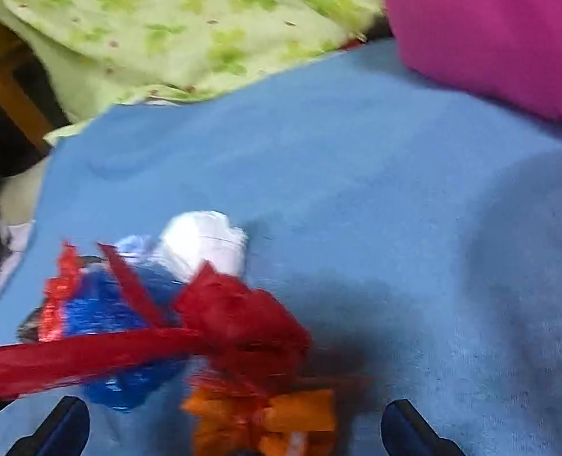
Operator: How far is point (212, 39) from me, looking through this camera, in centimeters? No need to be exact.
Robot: 72 cm
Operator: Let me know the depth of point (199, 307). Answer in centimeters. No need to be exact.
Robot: 17 cm
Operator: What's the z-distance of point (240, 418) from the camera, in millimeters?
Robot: 134 mm
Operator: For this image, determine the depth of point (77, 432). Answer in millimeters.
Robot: 81 mm
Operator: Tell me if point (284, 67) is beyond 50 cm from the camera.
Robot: yes
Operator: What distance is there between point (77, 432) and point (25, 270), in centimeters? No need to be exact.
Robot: 54 cm
